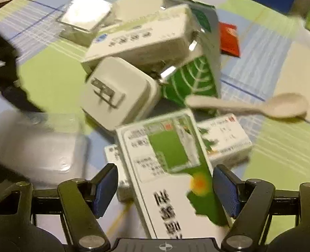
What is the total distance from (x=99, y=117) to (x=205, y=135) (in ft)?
0.303

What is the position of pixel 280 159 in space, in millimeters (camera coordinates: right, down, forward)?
(127, 36, 234)

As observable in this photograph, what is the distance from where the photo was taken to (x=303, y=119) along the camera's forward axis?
267 mm

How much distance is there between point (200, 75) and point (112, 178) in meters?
0.167

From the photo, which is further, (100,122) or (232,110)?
(232,110)

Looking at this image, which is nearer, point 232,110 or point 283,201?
point 283,201

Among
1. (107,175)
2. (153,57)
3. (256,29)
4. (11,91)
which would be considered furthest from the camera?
(256,29)

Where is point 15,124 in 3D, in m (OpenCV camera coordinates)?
(-0.141, 0.001, 0.227)

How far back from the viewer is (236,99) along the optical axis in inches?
10.89

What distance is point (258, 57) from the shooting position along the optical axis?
1.076 ft

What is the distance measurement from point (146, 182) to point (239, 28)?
12.60 inches

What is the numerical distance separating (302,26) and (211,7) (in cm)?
21.5

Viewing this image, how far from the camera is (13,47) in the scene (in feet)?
0.617

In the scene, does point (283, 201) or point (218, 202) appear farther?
point (218, 202)

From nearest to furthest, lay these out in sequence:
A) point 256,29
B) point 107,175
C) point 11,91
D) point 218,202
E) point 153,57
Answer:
point 107,175 < point 218,202 < point 11,91 < point 153,57 < point 256,29

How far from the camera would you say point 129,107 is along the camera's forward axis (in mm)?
208

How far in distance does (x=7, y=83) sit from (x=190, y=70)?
0.176 meters

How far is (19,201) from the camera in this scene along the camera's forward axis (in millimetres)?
74

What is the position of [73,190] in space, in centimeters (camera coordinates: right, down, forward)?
(-3.1, 2.5, 9.0)

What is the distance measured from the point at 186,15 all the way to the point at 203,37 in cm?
3.3

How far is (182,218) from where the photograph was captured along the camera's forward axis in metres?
0.150

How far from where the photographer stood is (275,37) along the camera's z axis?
0.366 meters

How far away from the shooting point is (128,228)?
187 mm
